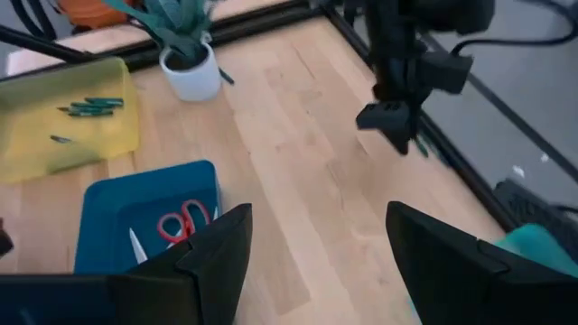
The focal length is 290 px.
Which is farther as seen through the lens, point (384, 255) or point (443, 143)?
point (443, 143)

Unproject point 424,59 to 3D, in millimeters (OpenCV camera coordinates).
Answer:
(157, -121, 339)

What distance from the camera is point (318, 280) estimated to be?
0.396m

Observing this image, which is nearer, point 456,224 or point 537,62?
point 456,224

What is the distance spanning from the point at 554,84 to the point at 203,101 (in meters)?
2.045

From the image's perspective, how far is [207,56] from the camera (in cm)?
53.7

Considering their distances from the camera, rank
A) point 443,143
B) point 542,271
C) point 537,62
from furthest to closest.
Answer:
point 537,62 → point 443,143 → point 542,271

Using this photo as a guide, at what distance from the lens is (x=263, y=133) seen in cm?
52.7

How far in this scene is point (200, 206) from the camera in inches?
17.50

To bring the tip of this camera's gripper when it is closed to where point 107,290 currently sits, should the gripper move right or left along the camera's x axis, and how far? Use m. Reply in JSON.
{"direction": "left", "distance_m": 0.033}

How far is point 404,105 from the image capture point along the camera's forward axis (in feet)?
1.071

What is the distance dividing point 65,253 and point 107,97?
30.4 centimetres

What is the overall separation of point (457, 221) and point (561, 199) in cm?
133.0

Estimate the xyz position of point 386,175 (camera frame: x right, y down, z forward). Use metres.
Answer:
(0.158, 0.020, 0.476)

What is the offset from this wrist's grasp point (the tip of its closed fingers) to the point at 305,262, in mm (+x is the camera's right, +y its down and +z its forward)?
(11, 120, 299)

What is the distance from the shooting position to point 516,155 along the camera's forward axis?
143.7 centimetres

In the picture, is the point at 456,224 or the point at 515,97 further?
the point at 515,97

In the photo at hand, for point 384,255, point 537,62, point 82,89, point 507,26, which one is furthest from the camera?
point 507,26

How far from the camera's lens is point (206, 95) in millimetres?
567

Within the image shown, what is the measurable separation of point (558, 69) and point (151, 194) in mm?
2301

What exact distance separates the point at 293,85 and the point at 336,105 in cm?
9.7

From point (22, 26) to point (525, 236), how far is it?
2883 millimetres

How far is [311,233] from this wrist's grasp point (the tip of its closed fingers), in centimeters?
33.2

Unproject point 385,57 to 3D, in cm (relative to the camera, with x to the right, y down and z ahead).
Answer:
(11.2, -12.5, 34.4)

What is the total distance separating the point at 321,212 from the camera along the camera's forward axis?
0.446m

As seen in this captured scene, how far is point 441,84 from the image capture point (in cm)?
34.4

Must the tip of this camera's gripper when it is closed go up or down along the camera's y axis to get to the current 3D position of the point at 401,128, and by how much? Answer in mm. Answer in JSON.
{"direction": "up", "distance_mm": 57}
